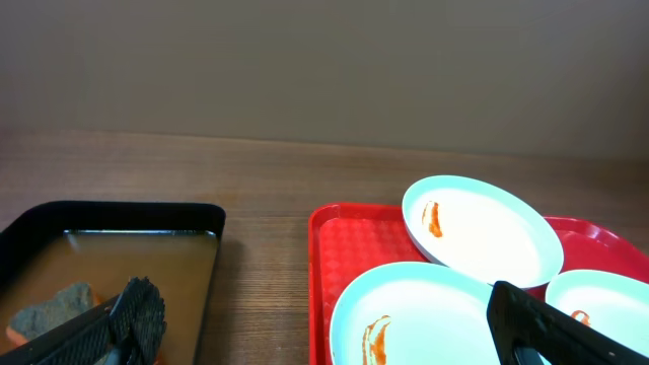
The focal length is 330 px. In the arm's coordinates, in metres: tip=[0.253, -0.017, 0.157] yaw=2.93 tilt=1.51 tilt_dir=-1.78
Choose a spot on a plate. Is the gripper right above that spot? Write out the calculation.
Plate: pixel (499, 243)
Going straight down, the gripper lands: below the image
Gap right in the image ≈ 0.227 m
Gap up in the image ≈ 0.241 m
Image right, in the arm's axes = (cos(yaw), sin(yaw)) = (cos(2.93), sin(2.93)) = (-0.978, 0.210)
Image up, in the arm's axes = (-sin(yaw), cos(yaw)) = (-0.210, -0.978)
Move = gap right × image right + gap up × image up = 0.227 × (-0.978, 0.210) + 0.241 × (-0.210, -0.978) = (-0.273, -0.188) m
New position = tip + move = (0.253, -0.017) + (-0.273, -0.188) = (-0.020, -0.205) m
Length of the move = √((-0.273)² + (-0.188)²) = 0.331 m
Lined up (within 0.02 m)? 0.331 ≥ 0.02, so no
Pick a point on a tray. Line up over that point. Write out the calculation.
Tray: pixel (359, 239)
Going straight down, the gripper lands: below the image
Gap right in the image ≈ 0.058 m
Gap up in the image ≈ 0.233 m
Image right, in the arm's axes = (cos(yaw), sin(yaw)) = (cos(2.93), sin(2.93)) = (-0.978, 0.210)
Image up, in the arm's axes = (-sin(yaw), cos(yaw)) = (-0.210, -0.978)
Move = gap right × image right + gap up × image up = 0.058 × (-0.978, 0.210) + 0.233 × (-0.210, -0.978) = (-0.106, -0.216) m
New position = tip + move = (0.253, -0.017) + (-0.106, -0.216) = (0.147, -0.233) m
Length of the move = √((-0.106)² + (-0.216)²) = 0.241 m
Lined up before moving (within 0.02 m)? 0.241 ≥ 0.02, so no
